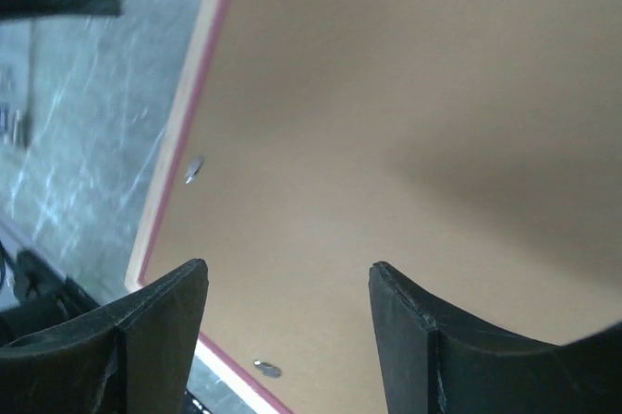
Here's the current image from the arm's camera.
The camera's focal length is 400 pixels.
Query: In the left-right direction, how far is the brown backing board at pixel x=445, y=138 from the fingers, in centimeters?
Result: 8.1 cm right
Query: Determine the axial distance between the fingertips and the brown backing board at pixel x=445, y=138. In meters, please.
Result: 0.089 m
